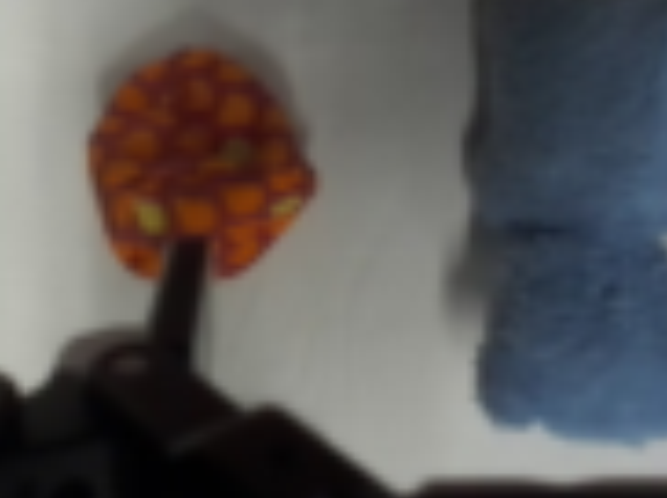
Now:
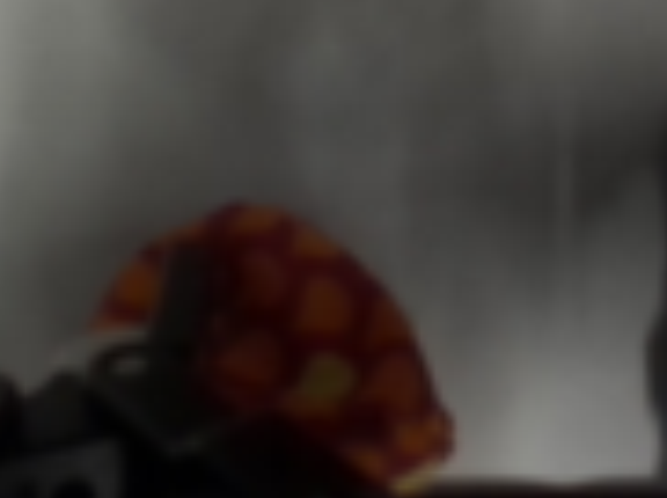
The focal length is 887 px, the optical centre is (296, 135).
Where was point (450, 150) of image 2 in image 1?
[334, 12]
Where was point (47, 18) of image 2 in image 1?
out of view
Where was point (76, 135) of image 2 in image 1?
[98, 5]
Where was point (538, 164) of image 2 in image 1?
[392, 21]
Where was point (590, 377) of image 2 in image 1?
[426, 156]
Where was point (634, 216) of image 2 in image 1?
[455, 54]
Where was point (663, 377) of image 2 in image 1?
[474, 156]
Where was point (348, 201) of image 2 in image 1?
[268, 45]
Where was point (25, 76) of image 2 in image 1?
out of view
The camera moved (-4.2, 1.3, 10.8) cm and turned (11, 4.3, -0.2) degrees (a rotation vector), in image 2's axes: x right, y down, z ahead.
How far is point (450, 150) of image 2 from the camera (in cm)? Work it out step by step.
Match in image 1: (334, 12)
Lens distortion: small
With the camera's turn undone = (334, 12) rotated by (-11, -4.3, 0.2) degrees = (267, 183)
Parallax in x = 267 - 450 = -183 px
Pixels from centre = 267 - 296 = -29 px
Depth = (focal length * move right - pixels from centre * move ahead) / parallax = (887 * (-4.2) - (-29) * 10.8) / (-183) = (-3725.4 - (-313.2)) / (-183) = -3412.2 / (-183) = 18.6 cm
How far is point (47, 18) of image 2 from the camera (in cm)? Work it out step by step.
Match in image 1: out of view, so can't triangulate
Estimated depth: about 17.7 cm
